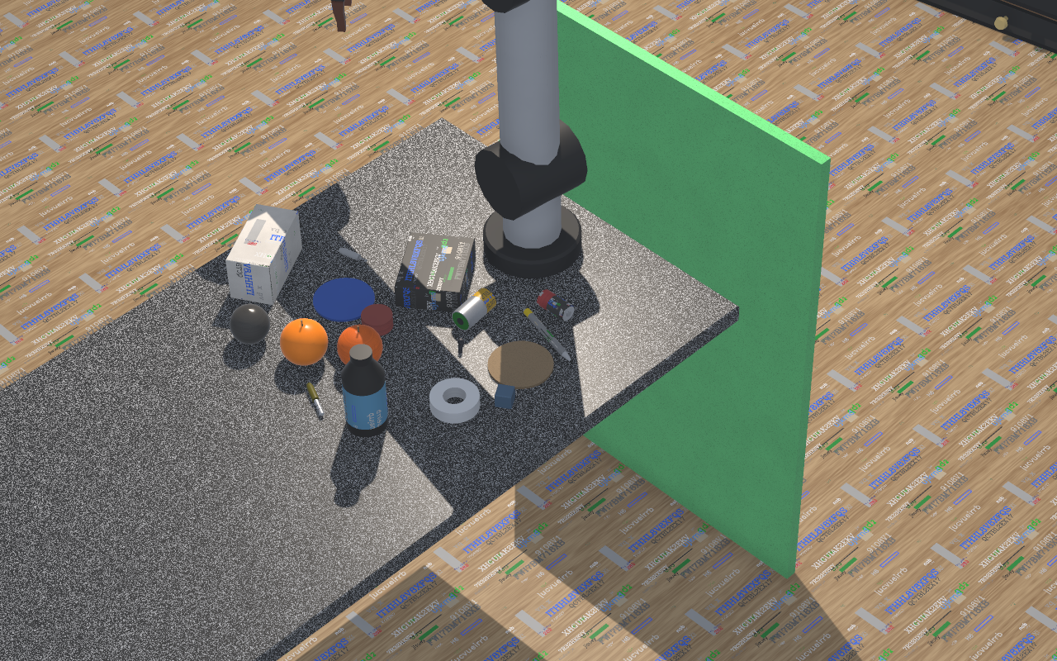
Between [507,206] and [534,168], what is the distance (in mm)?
74

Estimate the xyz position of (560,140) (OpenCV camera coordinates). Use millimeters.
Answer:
(45, -268, 3442)

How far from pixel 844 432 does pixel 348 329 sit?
1.22m

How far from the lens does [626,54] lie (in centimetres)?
362.9

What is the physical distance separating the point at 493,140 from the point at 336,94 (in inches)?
14.03

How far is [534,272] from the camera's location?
11.530 ft

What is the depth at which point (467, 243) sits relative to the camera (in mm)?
3526

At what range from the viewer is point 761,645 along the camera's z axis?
393.8cm

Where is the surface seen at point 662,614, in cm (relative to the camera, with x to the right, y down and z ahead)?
(21.9, 46.2, 398.9)

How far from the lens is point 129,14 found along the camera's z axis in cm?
520.7

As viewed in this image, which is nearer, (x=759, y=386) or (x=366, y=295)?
(x=366, y=295)

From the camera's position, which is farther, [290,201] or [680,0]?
[680,0]

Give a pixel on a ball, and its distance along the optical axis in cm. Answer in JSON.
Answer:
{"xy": [249, 324], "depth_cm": 340.0}

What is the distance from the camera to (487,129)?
4.91 meters

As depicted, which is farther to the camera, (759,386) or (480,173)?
(759,386)

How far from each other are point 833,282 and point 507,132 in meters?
1.32

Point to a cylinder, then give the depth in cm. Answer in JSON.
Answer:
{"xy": [378, 318], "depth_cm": 344.3}

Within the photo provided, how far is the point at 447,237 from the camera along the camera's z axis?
3.54m

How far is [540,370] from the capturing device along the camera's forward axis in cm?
338.6
